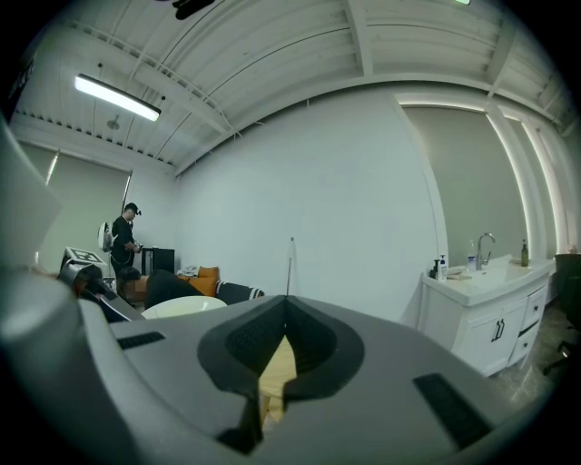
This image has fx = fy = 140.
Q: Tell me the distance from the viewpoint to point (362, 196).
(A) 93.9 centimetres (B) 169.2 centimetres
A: A
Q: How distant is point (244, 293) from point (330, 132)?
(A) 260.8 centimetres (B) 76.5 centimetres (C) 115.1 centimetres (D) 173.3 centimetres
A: D
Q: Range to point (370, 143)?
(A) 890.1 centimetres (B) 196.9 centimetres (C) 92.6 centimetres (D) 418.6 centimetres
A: C
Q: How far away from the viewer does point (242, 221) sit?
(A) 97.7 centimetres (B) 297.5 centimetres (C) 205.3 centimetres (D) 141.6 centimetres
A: D
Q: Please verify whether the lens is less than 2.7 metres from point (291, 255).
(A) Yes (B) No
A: A
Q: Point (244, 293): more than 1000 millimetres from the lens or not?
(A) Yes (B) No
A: A
